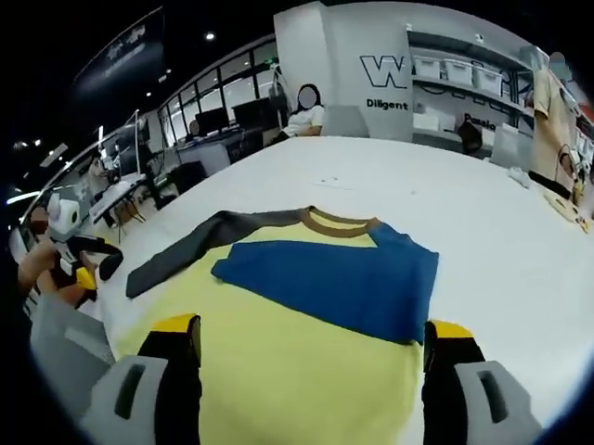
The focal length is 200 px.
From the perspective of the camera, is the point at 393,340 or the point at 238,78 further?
the point at 238,78

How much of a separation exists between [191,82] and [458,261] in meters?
5.589

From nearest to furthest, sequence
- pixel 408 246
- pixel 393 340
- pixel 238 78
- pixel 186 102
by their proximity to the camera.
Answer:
1. pixel 393 340
2. pixel 408 246
3. pixel 238 78
4. pixel 186 102

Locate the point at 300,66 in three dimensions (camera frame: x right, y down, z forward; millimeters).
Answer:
(-96, -2064, 1788)

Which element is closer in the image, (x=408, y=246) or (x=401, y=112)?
(x=408, y=246)

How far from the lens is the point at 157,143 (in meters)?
4.318

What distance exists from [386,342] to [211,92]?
5.082 m

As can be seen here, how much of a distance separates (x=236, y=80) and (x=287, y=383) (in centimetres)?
449.9

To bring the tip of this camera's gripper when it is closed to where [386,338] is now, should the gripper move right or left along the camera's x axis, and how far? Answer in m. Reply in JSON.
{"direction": "right", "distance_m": 0.069}

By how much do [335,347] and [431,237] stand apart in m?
0.230

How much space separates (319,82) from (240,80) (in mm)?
2173

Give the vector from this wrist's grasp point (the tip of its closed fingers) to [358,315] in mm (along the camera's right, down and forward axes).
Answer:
(44, 36, 65)

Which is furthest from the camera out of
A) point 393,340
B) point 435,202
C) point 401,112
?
point 401,112

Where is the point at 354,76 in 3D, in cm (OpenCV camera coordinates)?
(58.9, -198.4, 186.4)

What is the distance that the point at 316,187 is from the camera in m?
0.460

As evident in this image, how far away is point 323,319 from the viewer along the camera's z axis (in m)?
0.196

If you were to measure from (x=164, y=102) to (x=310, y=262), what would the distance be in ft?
22.086

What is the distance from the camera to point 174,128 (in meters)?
4.258

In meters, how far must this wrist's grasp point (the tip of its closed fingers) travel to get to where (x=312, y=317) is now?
0.084

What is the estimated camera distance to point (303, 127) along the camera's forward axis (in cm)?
168.1

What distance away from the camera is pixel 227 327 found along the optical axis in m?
0.197

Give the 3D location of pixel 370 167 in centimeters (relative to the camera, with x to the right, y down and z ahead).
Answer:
(18.7, -19.2, 54.1)

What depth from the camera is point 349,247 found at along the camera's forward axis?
28.0cm

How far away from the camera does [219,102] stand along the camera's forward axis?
334.2 cm

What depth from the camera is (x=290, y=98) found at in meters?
2.078

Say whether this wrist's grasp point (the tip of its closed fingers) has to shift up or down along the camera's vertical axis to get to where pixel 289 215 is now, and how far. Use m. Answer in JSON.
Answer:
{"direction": "up", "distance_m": 0.085}
